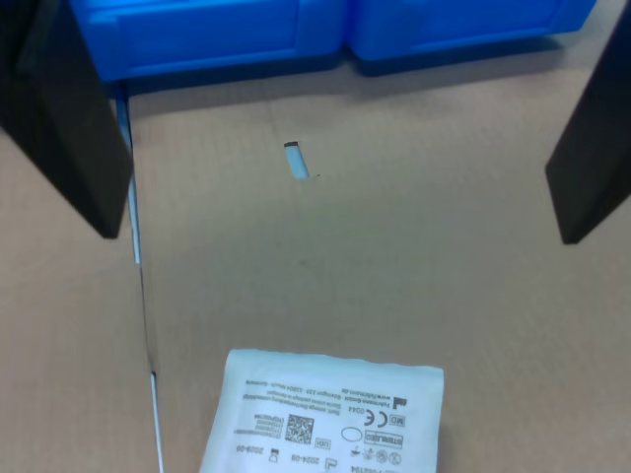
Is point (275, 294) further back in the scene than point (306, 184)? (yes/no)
No
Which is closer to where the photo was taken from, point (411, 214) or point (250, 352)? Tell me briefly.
Between point (250, 352) and point (411, 214), the nearer to the camera turns out to be point (250, 352).
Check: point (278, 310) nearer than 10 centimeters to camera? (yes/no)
No
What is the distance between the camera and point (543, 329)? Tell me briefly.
Looking through the camera, point (543, 329) is about 25.6 centimeters away.
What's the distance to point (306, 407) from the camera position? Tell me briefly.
Point (306, 407) appears at a camera distance of 19.8 centimeters.
